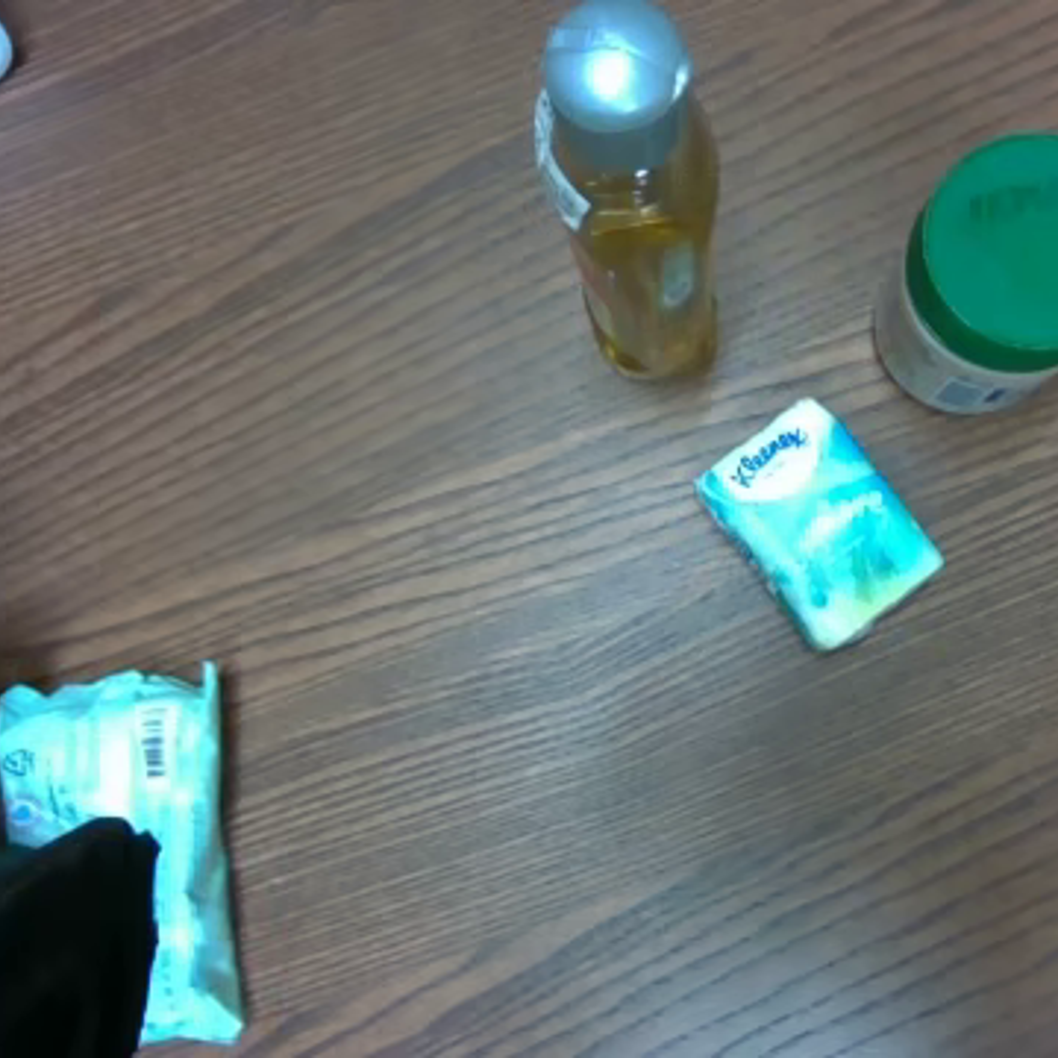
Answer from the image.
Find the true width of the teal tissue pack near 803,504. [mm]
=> 51
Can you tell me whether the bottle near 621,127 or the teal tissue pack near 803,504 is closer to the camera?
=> bottle
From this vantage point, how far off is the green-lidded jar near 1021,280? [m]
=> 0.269
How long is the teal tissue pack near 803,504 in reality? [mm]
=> 72
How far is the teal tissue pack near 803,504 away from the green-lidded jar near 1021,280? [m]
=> 0.097
